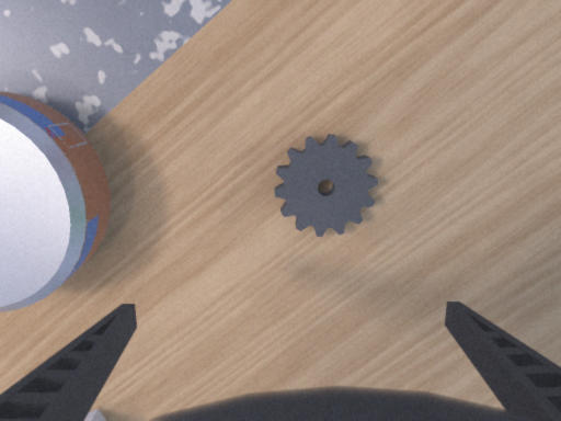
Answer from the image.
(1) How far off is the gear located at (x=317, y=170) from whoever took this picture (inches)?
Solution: 7.3 inches.
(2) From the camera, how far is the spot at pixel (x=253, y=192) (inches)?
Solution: 7.7 inches.
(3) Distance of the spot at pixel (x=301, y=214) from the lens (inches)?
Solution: 7.5 inches.
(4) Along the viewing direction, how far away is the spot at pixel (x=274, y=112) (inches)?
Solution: 7.3 inches.
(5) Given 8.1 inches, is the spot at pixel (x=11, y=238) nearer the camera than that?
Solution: Yes.
